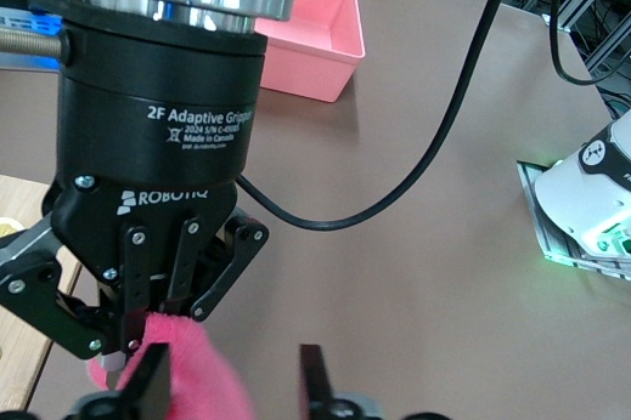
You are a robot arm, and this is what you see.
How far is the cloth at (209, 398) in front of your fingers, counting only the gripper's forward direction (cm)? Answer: The cloth at (209, 398) is 4.1cm ahead.
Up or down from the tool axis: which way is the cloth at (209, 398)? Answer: It's down in the gripper's frame.
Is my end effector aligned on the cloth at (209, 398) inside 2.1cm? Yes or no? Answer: no
